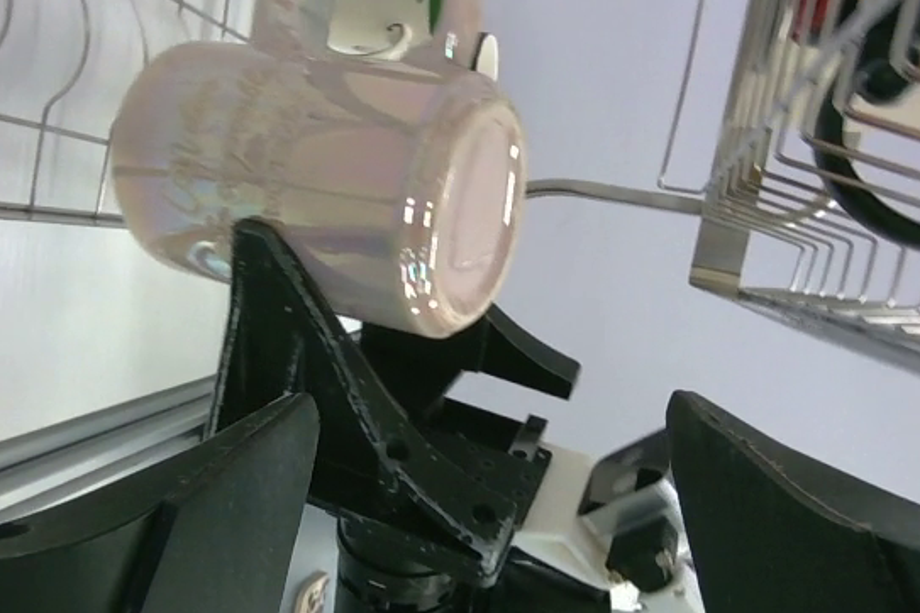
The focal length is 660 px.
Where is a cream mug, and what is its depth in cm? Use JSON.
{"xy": [385, 166], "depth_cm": 18.1}
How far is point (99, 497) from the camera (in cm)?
8.5
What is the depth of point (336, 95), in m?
0.19
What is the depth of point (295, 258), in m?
0.20
